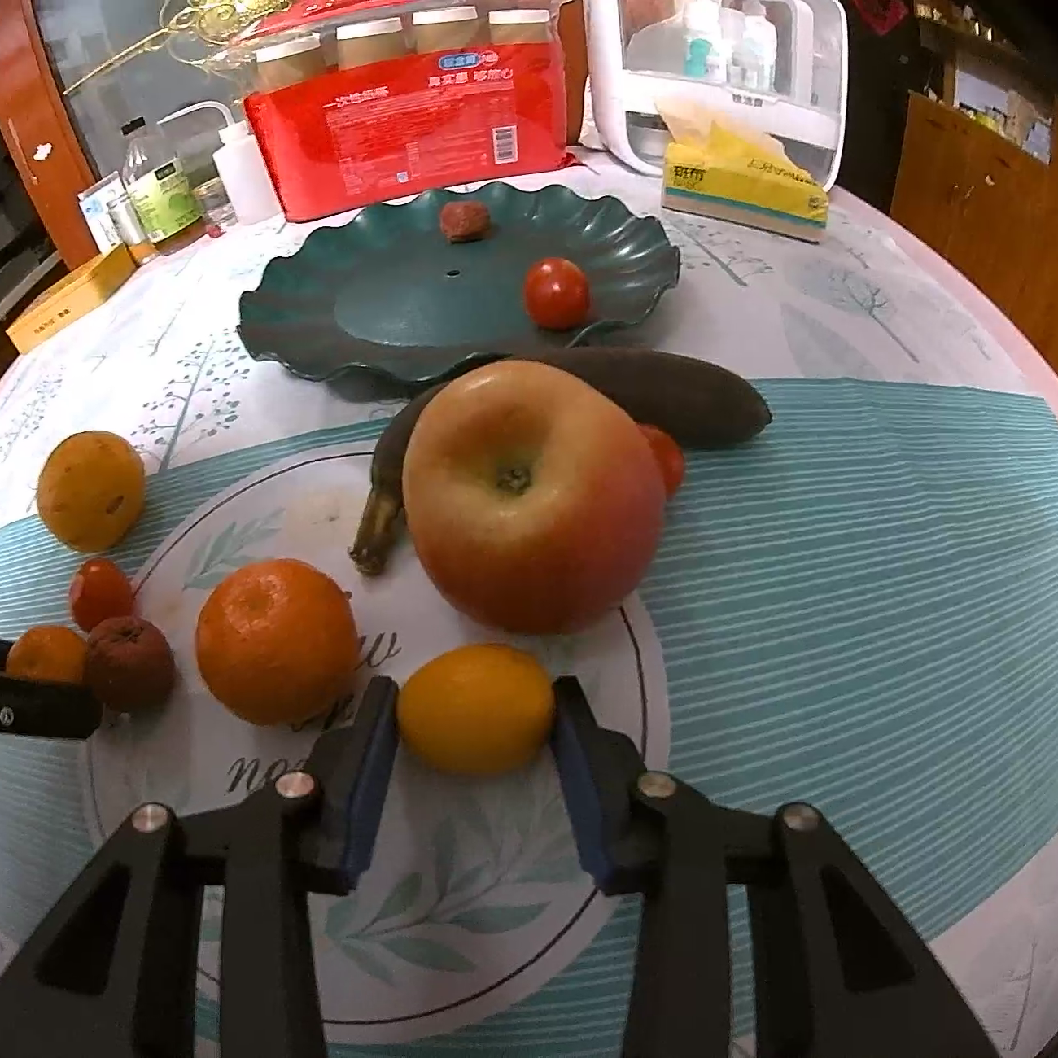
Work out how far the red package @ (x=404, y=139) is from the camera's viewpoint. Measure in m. about 0.316 metres
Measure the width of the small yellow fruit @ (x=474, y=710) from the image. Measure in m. about 0.036 metres
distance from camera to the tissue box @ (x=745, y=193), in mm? about 257 millimetres
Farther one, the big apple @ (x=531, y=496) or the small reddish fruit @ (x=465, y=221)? the small reddish fruit
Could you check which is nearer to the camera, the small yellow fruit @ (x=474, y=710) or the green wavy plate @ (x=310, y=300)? the small yellow fruit
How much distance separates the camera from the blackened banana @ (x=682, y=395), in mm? about 150 millimetres
